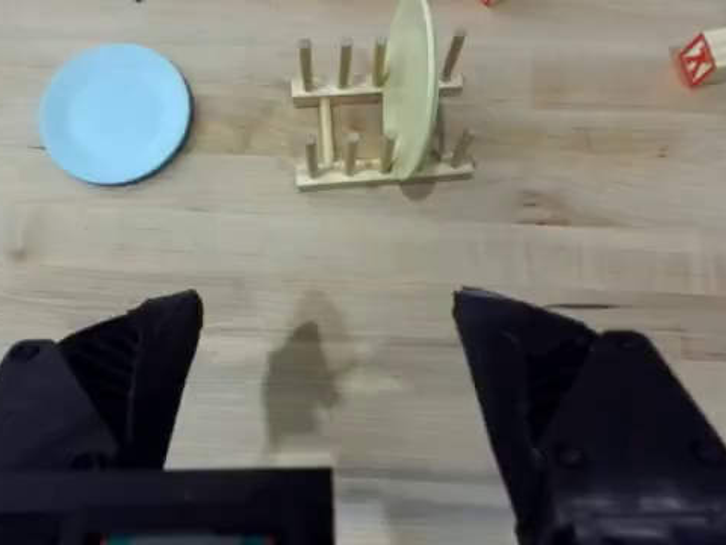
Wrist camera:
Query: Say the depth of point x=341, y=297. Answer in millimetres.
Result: 393
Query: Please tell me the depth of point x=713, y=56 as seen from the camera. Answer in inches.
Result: 15.9
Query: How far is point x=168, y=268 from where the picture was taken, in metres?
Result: 0.391
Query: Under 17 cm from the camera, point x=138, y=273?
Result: no
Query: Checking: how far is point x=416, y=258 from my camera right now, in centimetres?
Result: 40.0
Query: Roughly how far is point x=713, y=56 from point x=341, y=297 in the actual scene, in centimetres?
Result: 31.2
